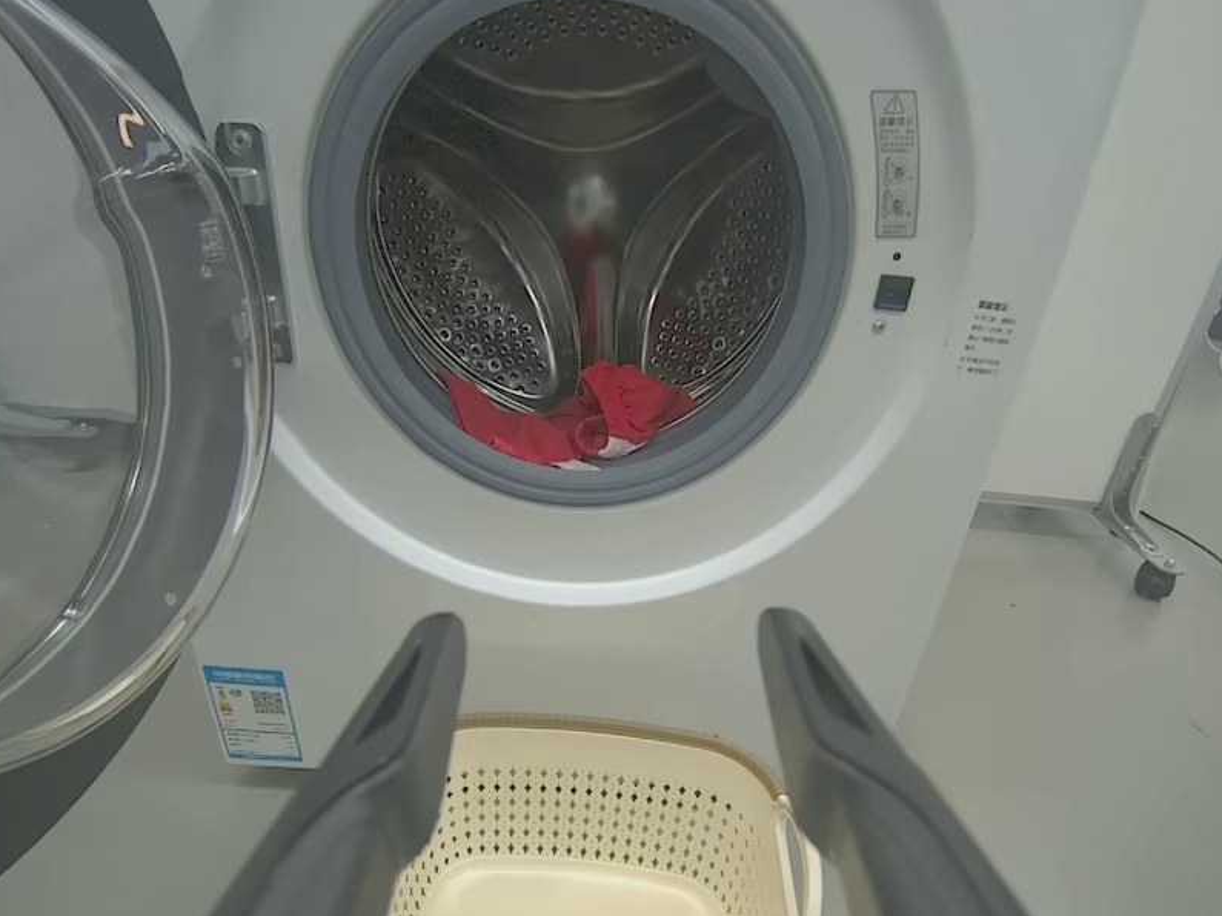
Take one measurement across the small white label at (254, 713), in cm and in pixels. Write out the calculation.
Real span ≈ 6.6 cm
Opposite edges: (215, 721), (292, 706)
Span in the image = √((292 − 215)² + (721 − 706)²) = 78 px
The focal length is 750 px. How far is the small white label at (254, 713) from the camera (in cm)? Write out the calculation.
Distance from the camera = focal length × real span ÷ span in the image = 750 × 6.6 ÷ 78 = 63.5 cm
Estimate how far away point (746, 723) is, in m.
0.656
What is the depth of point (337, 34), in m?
0.402
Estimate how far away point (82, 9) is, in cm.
29.1
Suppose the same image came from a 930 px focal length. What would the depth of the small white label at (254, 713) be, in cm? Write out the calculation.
Distance from the camera = focal length × real span ÷ span in the image = 930 × 6.6 ÷ 78 = 78.7 cm
